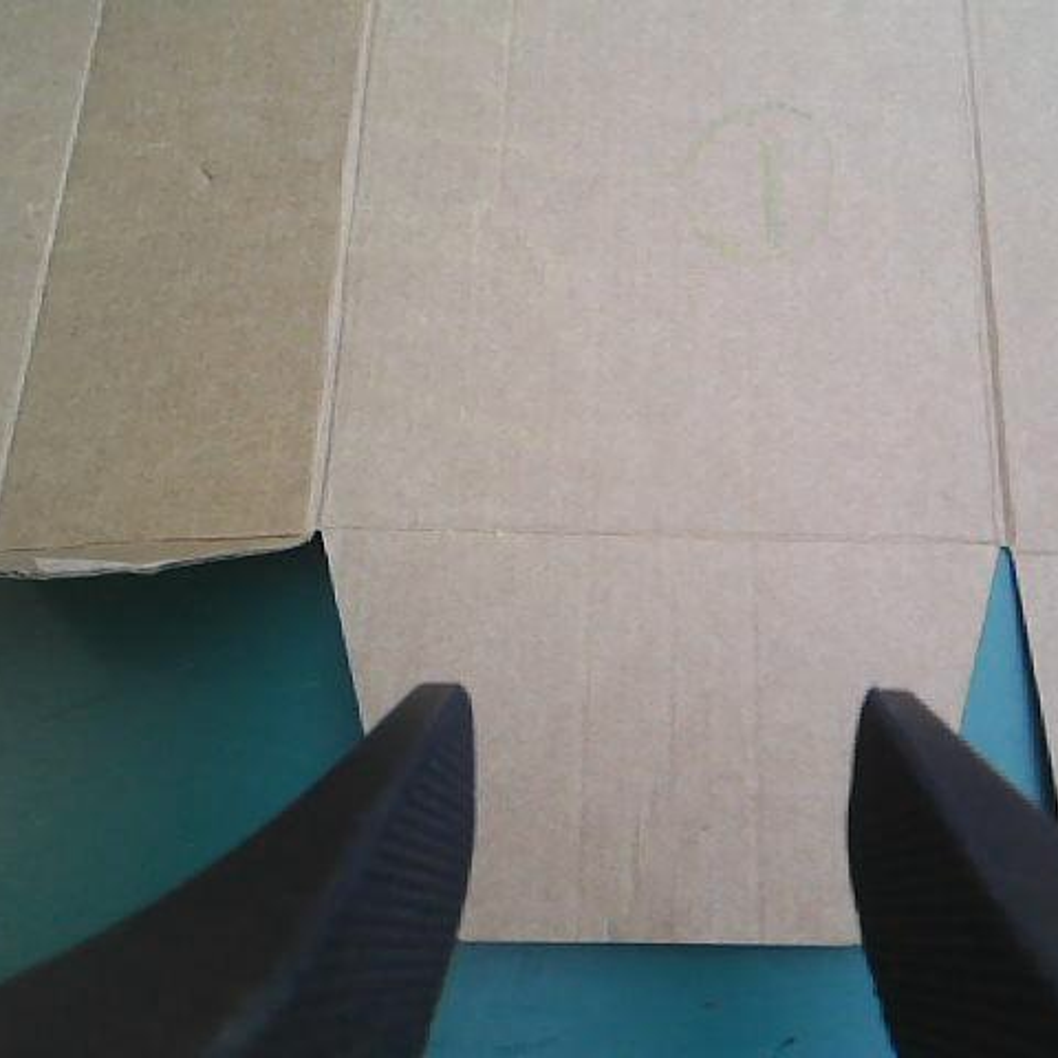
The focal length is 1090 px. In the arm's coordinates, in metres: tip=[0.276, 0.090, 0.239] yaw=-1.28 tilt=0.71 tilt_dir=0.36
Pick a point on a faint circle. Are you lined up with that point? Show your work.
Faint circle: pixel (765, 177)
Where the gripper would land if it went straight down: (683, 823)
Error right in the picture ~ 0.022 m
Error up in the picture ~ 0.184 m
Picture right, in the arm's axes = (cos(yaw), sin(yaw)) = (cos(-1.28), sin(-1.28)) = (0.287, -0.958)
Picture up, in the arm's axes = (-sin(yaw), cos(yaw)) = (0.958, 0.287)
Move = error right * picture right + error up * picture up = 0.022 * (0.287, -0.958) + 0.184 * (0.958, 0.287) = (0.183, 0.032) m
Goal = tip + move = (0.276, 0.090) + (0.183, 0.032) = (0.459, 0.122) m
Distance to move = sqrt(0.183**2 + 0.032**2) = 0.186 m
Lined up (within 0.02 m)? 0.186 >= 0.02, so no
